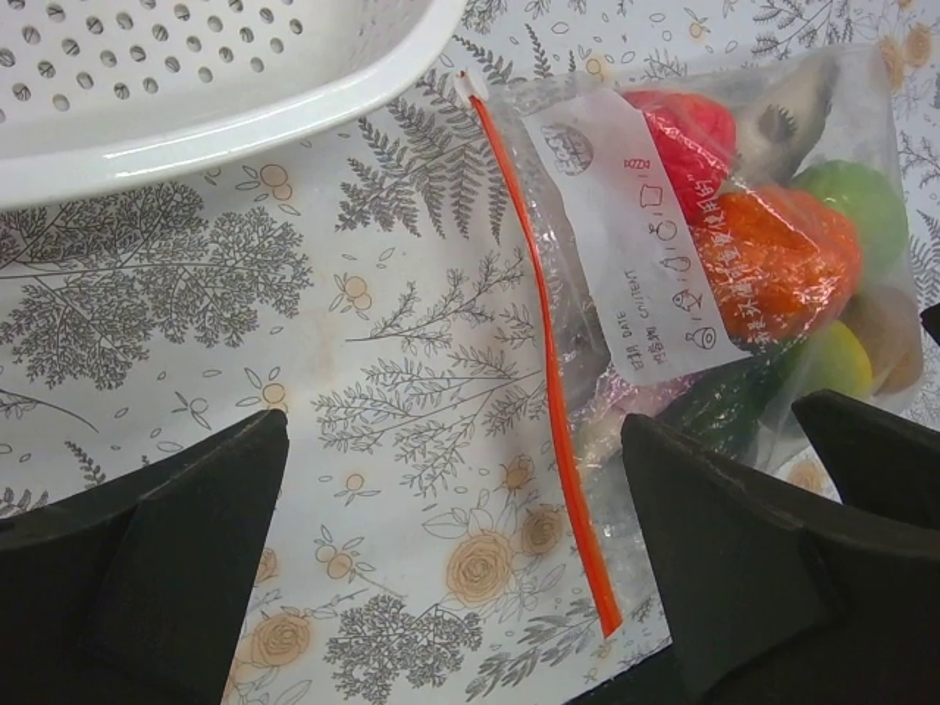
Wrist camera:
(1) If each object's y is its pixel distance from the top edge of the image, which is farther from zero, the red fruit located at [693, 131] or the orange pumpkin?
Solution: The orange pumpkin
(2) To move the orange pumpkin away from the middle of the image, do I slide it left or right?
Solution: Right
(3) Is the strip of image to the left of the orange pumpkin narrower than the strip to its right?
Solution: No
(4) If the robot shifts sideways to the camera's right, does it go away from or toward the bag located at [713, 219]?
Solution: Toward
